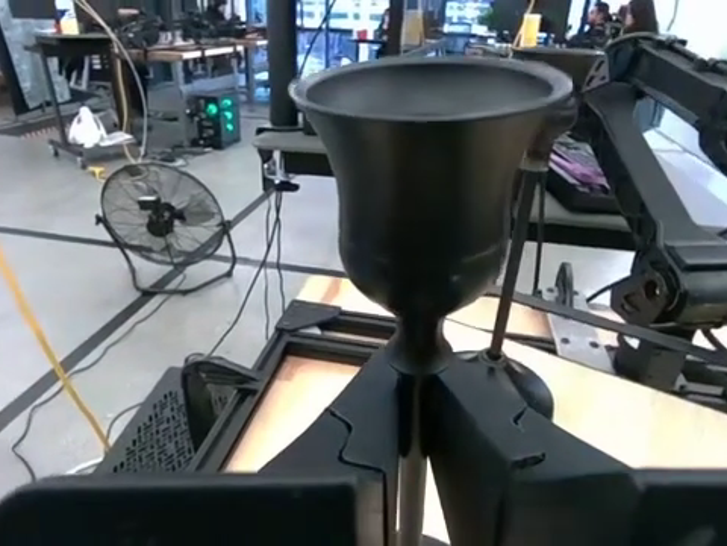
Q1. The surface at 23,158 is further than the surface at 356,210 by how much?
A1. 359.5 centimeters

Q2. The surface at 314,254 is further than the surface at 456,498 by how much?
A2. 233.4 centimeters

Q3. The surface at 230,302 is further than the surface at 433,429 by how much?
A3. 197.0 centimeters

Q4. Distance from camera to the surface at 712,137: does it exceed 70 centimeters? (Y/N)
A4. N

